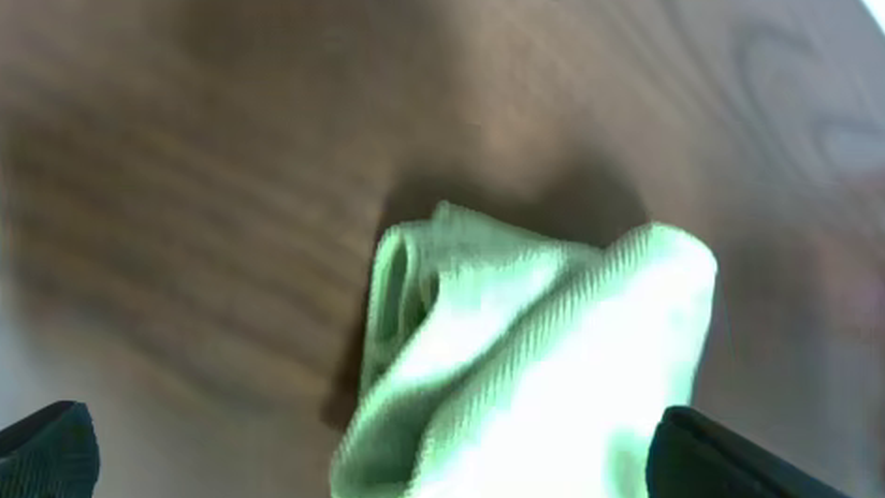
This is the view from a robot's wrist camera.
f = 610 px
Is the cloth at (x=537, y=332) within 1.1 inches of the gripper's line of approach? True or false?

false

Would moving the gripper 7.3 inches in its pointing direction leave it still before the cloth at (x=537, y=332)? True or false?

false

